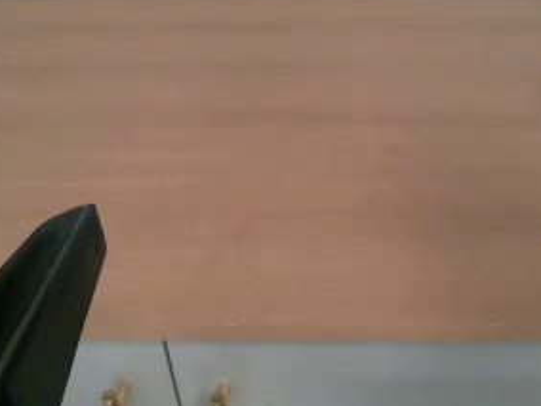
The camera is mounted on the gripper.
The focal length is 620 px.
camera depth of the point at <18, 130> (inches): 23.9
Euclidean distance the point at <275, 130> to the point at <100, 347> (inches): 10.6
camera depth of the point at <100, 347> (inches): 16.6
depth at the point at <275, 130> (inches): 23.4
